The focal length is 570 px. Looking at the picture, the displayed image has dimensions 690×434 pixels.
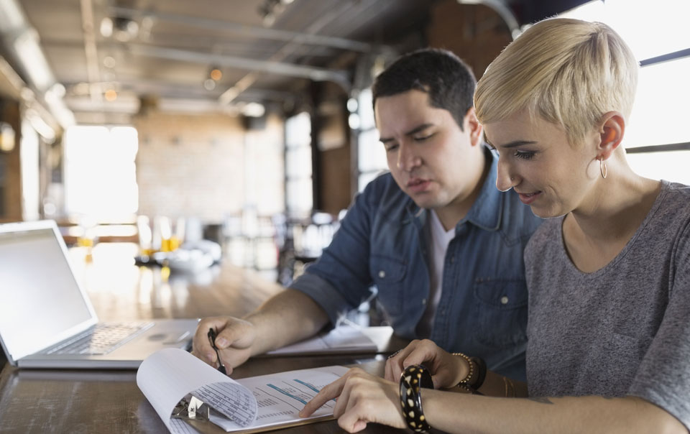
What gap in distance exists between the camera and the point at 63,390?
37.5 inches

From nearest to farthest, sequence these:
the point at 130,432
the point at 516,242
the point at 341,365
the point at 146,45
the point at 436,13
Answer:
1. the point at 130,432
2. the point at 341,365
3. the point at 516,242
4. the point at 436,13
5. the point at 146,45

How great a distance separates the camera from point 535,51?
2.68 feet

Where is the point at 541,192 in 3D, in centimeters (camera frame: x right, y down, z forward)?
(30, -4, 86)

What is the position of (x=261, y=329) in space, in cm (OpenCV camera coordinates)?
(-17, 23, 119)

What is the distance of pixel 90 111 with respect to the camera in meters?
12.1

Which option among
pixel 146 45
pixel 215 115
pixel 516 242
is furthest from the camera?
pixel 215 115

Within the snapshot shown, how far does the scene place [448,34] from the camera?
5.72 metres

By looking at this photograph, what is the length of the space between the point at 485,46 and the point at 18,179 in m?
8.04

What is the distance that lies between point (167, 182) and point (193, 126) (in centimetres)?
126

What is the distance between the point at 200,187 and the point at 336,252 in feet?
34.3

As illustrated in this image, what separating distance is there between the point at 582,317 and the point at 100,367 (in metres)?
0.86

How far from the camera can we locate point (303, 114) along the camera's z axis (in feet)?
33.6

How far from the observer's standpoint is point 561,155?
0.82m

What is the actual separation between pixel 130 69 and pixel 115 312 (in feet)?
25.5

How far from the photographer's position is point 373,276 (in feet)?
5.32

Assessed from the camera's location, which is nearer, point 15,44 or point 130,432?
point 130,432

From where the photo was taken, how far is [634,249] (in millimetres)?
854

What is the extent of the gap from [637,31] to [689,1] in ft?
1.18

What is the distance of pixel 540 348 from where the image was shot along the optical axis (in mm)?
1035

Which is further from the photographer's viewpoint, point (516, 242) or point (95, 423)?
point (516, 242)

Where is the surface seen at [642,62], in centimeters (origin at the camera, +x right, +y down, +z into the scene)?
(180, -93, 347)

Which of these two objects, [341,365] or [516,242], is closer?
[341,365]
